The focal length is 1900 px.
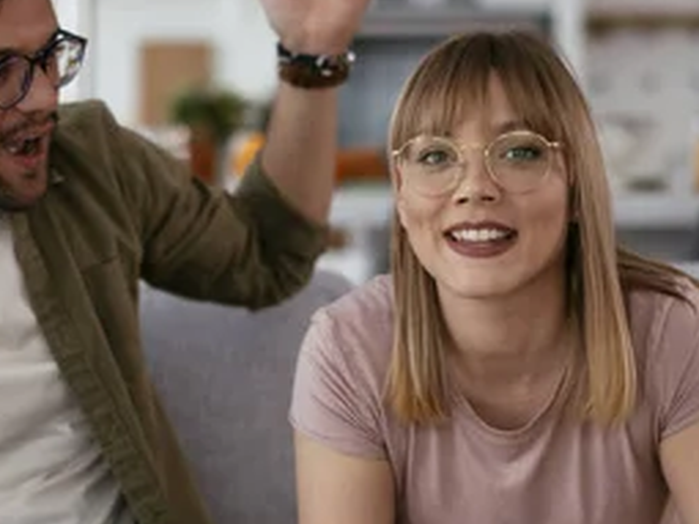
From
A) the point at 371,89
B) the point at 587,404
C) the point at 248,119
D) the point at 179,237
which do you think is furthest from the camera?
the point at 371,89

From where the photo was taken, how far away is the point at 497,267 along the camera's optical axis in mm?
1730

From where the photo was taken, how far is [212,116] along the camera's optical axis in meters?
4.44

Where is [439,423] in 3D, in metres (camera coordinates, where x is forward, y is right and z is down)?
(1.78, 0.08, 0.15)

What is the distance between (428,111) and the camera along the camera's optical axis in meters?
1.76

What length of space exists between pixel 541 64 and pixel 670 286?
0.81 feet

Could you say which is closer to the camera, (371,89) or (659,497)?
(659,497)

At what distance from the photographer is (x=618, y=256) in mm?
1868

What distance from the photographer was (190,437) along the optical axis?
2153mm

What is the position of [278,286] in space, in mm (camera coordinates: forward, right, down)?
(2131, -80, 28)

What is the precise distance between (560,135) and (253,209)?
0.48m

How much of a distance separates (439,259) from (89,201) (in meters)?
0.44

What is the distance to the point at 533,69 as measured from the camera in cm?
176

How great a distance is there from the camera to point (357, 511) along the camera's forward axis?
1.73 metres

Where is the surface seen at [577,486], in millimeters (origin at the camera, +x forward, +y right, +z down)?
(1757, 210, 208)

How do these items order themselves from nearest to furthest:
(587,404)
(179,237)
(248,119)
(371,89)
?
(587,404) → (179,237) → (248,119) → (371,89)

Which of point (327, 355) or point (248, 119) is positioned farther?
point (248, 119)

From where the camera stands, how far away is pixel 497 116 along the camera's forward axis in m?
1.75

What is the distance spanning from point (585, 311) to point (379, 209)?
2464 mm

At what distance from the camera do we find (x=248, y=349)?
7.17 feet

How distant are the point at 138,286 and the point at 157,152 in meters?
0.15

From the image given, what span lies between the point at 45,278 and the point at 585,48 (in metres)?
5.69

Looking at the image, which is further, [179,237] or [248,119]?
[248,119]
